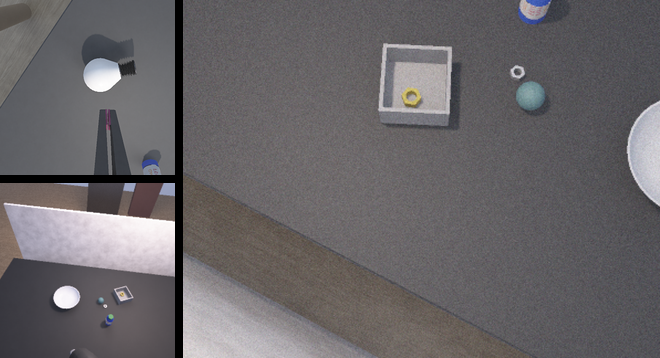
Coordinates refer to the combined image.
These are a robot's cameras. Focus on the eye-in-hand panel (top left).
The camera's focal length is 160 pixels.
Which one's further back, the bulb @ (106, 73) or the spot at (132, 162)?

The spot at (132, 162) is farther.

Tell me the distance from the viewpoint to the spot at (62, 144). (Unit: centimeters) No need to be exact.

I'd estimate 42cm.

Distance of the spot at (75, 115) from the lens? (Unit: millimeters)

Roughly 362mm from the viewpoint.

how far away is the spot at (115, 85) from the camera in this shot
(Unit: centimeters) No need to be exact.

I'd say 31cm.

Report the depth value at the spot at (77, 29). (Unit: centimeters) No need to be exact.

Close to 26cm.

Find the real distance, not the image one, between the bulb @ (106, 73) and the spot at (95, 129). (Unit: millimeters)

Roughly 181mm.

